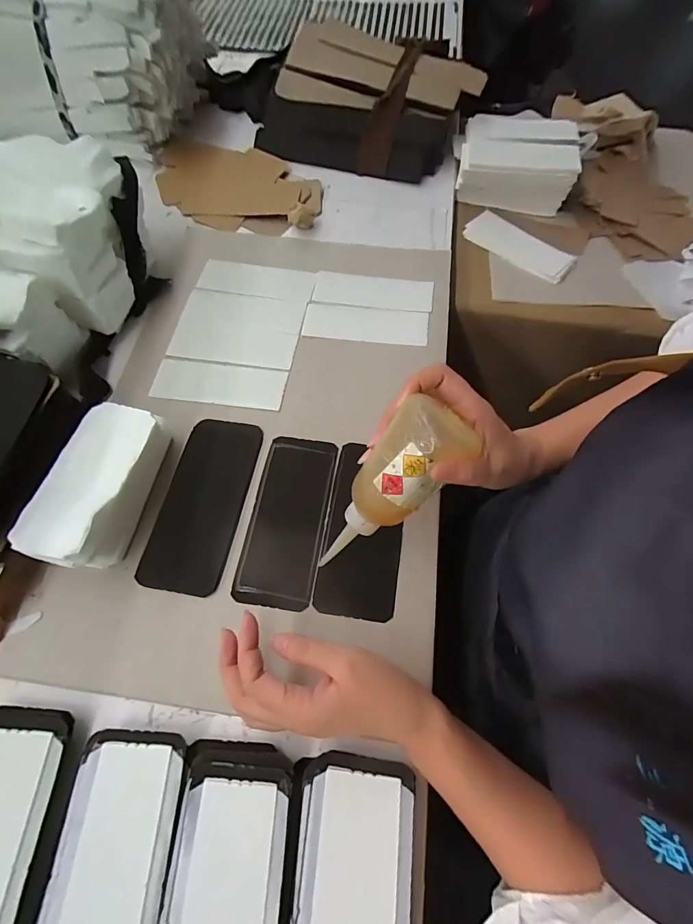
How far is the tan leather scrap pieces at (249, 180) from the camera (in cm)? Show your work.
Endpoints: (155, 177), (322, 202)
True size: about 24.5 cm
Apparent size = sqrt((322 - 155)^2 + (202 - 177)^2) = 169 px
Focal length: about 400 px
Depth = focal length * true size / apparent size = 400 * 24.5 / 169 = 58.0 cm
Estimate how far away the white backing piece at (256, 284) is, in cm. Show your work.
Endpoints: (201, 273), (313, 288)
True size: about 14.7 cm
Apparent size = sqrt((313 - 201)^2 + (288 - 273)^2) = 113 px
Depth = focal length * true size / apparent size = 400 * 14.7 / 113 = 52.0 cm
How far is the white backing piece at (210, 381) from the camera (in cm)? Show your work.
Endpoints: (154, 378), (283, 393)
True size: about 14.7 cm
Apparent size = sqrt((283 - 154)^2 + (393 - 378)^2) = 130 px
Depth = focal length * true size / apparent size = 400 * 14.7 / 130 = 45.2 cm
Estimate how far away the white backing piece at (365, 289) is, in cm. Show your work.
Endpoints: (314, 287), (432, 299)
True size: about 15.0 cm
Apparent size = sqrt((432 - 314)^2 + (299 - 287)^2) = 119 px
Depth = focal length * true size / apparent size = 400 * 15.0 / 119 = 50.4 cm
